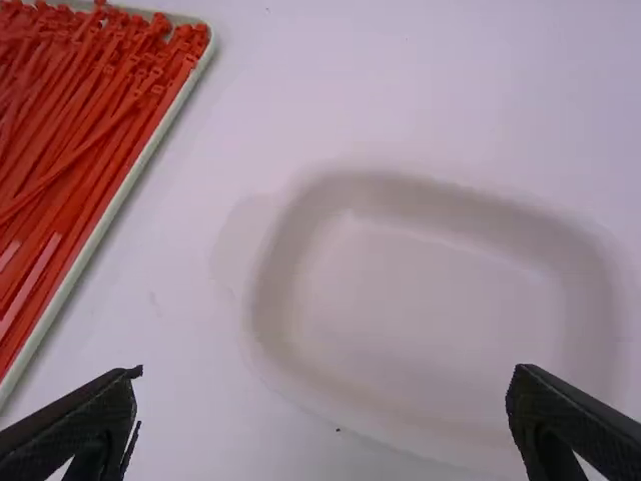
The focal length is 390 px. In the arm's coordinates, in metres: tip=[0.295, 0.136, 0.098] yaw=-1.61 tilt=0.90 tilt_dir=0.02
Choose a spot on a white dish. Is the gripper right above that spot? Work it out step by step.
White dish: at (431, 292)
Where the gripper would land: (342, 410)
Offset right in the image ~ 0.054 m
Offset up in the image ~ 0.068 m
Image right, in the arm's axes = (cos(yaw), sin(yaw)) = (cos(-1.61), sin(-1.61)) = (-0.039, -0.999)
Image up, in the arm's axes = (-sin(yaw), cos(yaw)) = (0.999, -0.039)
Move = offset right * image right + offset up * image up = 0.054 * (-0.039, -0.999) + 0.068 * (0.999, -0.039) = (0.066, -0.057) m
Target = tip + move = (0.295, 0.136) + (0.066, -0.057) = (0.361, 0.079) m
Distance to move = sqrt(0.066**2 + (-0.057)**2) = 0.087 m
Lined up (within 0.02 m)? 0.087 >= 0.02, so no
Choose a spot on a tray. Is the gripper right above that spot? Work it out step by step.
Tray: at (111, 205)
Where the gripper would land: (342, 410)
Offset right in the image ~ -0.158 m
Offset up in the image ~ 0.135 m
Image right, in the arm's axes = (cos(yaw), sin(yaw)) = (cos(-1.61), sin(-1.61)) = (-0.039, -0.999)
Image up, in the arm's axes = (-sin(yaw), cos(yaw)) = (0.999, -0.039)
Move = offset right * image right + offset up * image up = -0.158 * (-0.039, -0.999) + 0.135 * (0.999, -0.039) = (0.141, 0.153) m
Target = tip + move = (0.295, 0.136) + (0.141, 0.153) = (0.436, 0.289) m
Distance to move = sqrt(0.141**2 + 0.153**2) = 0.208 m
Lined up (within 0.02 m)? 0.208 >= 0.02, so no
